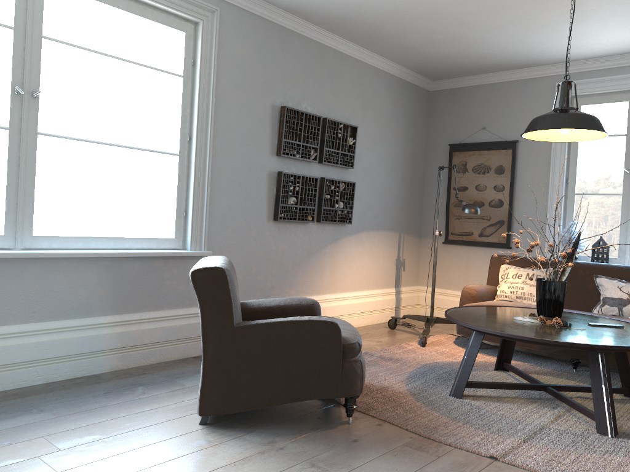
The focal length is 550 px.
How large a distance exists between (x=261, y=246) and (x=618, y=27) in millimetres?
3387

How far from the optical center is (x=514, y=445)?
2.62 m

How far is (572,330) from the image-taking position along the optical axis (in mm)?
3181

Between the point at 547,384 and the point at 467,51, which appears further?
the point at 467,51

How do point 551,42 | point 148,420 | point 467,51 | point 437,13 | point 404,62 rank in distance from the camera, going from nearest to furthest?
point 148,420 → point 437,13 → point 551,42 → point 467,51 → point 404,62

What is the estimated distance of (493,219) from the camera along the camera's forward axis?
5825mm

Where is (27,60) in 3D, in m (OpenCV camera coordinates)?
(-1.63, -0.98, 3.09)

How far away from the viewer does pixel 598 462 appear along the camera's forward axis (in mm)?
2494

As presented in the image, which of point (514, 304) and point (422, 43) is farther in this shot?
point (422, 43)

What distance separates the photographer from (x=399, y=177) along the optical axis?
19.7ft

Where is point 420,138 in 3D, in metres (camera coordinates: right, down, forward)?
(1.22, -1.09, 6.30)

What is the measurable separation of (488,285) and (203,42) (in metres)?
3.30

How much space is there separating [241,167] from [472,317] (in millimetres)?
2067

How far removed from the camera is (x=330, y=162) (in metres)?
5.05

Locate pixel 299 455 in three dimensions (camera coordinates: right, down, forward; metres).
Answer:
(-0.07, 0.99, 2.41)

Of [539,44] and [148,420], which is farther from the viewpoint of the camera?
[539,44]

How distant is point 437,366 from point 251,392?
1758mm

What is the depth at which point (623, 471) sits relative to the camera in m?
2.41

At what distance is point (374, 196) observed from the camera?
5.67 metres

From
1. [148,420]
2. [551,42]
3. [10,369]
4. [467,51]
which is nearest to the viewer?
[148,420]

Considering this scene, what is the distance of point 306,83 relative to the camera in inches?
189

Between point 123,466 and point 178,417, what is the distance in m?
0.58

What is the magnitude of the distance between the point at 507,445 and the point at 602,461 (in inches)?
16.4
